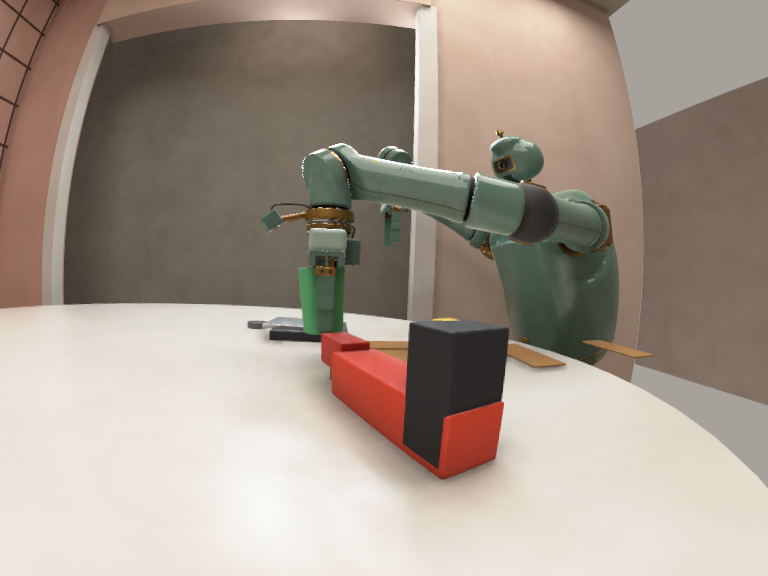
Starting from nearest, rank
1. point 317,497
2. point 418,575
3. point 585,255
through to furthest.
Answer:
point 418,575 → point 317,497 → point 585,255

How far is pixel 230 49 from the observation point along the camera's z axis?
1.61 m

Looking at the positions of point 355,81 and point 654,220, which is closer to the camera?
point 355,81

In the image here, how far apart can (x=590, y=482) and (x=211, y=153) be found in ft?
6.59

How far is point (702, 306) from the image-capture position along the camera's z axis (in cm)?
229.0

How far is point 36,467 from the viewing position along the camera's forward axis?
0.388ft

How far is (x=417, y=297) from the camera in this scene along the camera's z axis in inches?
50.60

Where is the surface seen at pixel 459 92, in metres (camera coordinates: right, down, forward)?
(0.318, -0.823, 1.290)

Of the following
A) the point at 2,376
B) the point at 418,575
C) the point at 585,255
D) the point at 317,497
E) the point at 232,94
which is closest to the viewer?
the point at 418,575

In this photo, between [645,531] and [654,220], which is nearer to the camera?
[645,531]

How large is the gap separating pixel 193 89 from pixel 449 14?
146.0 centimetres

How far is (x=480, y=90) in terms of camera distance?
1.30m

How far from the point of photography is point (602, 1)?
1324 millimetres

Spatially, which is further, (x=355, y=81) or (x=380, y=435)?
(x=355, y=81)

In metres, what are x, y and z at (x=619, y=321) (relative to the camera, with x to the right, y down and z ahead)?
(1.171, 0.167, 1.460)

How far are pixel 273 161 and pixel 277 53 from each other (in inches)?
27.74

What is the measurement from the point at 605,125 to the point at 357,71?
1.39 meters

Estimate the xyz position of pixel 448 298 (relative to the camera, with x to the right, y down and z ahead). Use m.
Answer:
(0.247, 0.040, 1.323)

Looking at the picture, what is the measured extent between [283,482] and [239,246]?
1.70m

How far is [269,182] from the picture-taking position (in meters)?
1.70

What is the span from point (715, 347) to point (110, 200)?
4720 millimetres

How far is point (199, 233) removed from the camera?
5.444 ft

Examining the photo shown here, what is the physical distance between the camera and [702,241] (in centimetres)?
228.8
